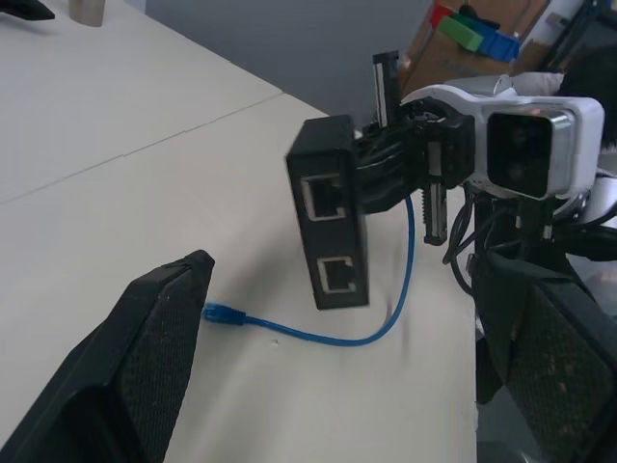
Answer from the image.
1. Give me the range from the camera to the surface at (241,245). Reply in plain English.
Roughly 32.4 cm from the viewpoint.
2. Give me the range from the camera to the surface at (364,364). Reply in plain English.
Roughly 28.3 cm from the viewpoint.
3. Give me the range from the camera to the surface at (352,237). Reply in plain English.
Roughly 14.6 cm from the viewpoint.
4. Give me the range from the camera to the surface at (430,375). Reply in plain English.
Roughly 29.8 cm from the viewpoint.
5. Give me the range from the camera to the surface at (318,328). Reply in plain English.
Roughly 29.1 cm from the viewpoint.
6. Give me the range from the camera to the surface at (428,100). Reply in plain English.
Roughly 20.7 cm from the viewpoint.
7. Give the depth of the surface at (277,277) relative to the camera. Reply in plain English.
About 31.3 cm.
